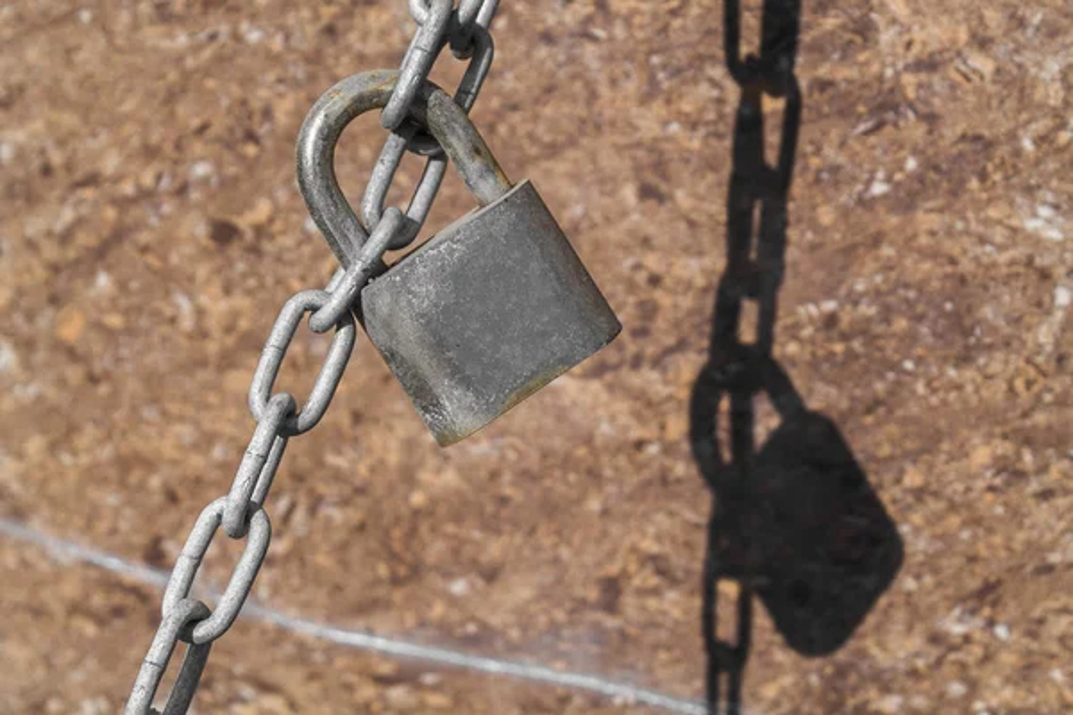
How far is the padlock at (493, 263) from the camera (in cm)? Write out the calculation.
Edges: (336, 82), (538, 390)
True size ~ 7.9 cm
Size in the image = sqrt((538 - 336)**2 + (390 - 82)**2) = 368 px
Focal length ~ 3310 px
Depth = focal length * true size / size in the image = 3310 * 7.9 / 368 = 71.1 cm
